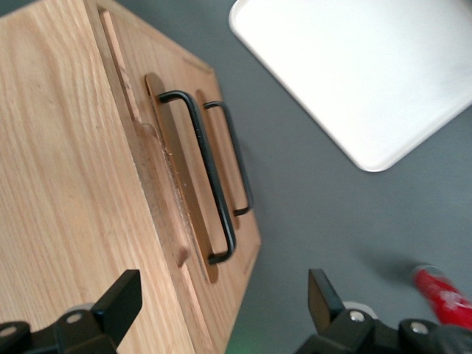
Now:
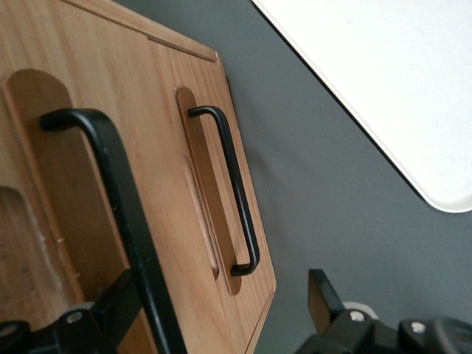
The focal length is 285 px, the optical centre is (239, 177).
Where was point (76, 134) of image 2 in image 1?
[168, 106]
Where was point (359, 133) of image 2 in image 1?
[312, 122]
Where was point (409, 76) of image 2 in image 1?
[342, 83]
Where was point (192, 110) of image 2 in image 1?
[206, 104]
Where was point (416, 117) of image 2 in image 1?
[348, 110]
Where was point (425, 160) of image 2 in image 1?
[356, 138]
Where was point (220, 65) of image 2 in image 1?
[214, 76]
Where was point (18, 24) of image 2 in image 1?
[145, 52]
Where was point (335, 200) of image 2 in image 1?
[299, 170]
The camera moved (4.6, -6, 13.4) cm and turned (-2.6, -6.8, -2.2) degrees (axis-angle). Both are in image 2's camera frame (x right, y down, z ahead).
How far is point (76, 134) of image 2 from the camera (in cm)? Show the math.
Match in image 1: (168, 106)
Lens distortion: small
Corrected for the turn = (168, 106) rotated by (2.6, 6.8, 2.2) degrees = (205, 92)
Shift in x = 205 - 76 = 129 px
Pixels from centre = 205 - 239 = -34 px
Depth = (focal length * move right - pixels from centre * move ahead) / shift = (285 * 4.6 - (-34) * 13.4) / 129 = (1311 - (-455.6)) / 129 = 1766.6 / 129 = 13.7 cm
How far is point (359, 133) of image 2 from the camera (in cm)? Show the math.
Match in image 1: (312, 122)
Lens distortion: small
Corrected for the turn = (312, 122) rotated by (2.6, 6.8, 2.2) degrees = (353, 110)
Shift in y = 110 - 133 = -23 px
Pixels from centre = 110 - 177 = -67 px
Depth = (focal length * move down - pixels from centre * move ahead) / shift = (285 * (-6) - (-67) * 13.4) / (-23) = (-1710 - (-897.8)) / (-23) = -812.2 / (-23) = 35.3 cm
